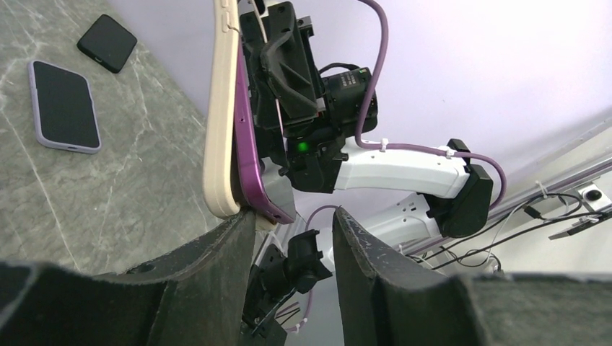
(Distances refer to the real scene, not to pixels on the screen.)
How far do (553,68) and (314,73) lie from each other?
2.266ft

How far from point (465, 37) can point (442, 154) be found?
391mm

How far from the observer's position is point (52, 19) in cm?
52.9

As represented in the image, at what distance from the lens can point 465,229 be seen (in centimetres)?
45.7

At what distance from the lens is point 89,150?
44.2cm

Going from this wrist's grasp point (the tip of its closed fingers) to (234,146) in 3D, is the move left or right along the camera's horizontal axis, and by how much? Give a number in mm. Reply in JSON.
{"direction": "left", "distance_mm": 24}

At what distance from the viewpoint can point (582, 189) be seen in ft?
2.233

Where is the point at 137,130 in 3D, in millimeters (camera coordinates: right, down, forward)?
(-299, -80, 553)

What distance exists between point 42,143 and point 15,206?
97 millimetres

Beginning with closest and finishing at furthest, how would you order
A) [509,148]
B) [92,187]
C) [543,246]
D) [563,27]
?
1. [92,187]
2. [563,27]
3. [509,148]
4. [543,246]

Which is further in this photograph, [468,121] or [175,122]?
[468,121]

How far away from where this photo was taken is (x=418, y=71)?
69.6 centimetres

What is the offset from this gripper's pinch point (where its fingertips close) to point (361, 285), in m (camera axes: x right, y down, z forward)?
(0.020, 0.010, -0.071)

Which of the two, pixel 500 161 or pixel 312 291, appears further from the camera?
pixel 500 161

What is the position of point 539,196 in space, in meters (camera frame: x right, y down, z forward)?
(0.534, 0.049, 0.703)

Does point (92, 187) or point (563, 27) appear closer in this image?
point (92, 187)

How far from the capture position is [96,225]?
1.324ft

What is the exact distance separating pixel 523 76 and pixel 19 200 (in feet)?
3.005

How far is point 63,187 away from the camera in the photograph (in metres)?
0.395

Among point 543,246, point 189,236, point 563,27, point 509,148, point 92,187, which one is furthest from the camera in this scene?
point 543,246

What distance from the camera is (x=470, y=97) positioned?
0.715 m

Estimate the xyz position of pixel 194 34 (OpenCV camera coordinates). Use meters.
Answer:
(-0.257, -0.327, 0.719)

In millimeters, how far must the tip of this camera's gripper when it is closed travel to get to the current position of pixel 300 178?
222

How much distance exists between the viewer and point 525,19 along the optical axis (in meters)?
0.643

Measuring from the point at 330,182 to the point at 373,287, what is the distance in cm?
32.9

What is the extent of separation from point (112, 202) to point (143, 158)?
114mm

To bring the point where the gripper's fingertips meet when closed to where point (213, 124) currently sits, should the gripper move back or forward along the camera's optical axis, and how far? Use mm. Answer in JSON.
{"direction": "back", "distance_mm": 19}
